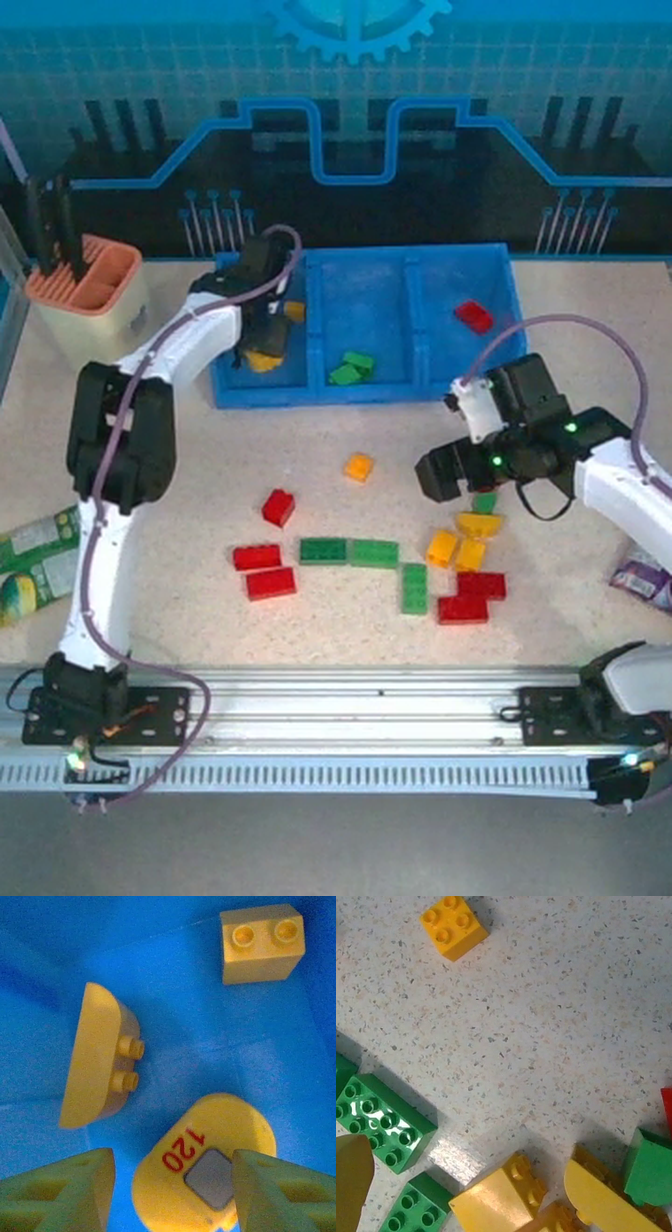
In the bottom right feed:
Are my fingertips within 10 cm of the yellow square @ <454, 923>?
No.

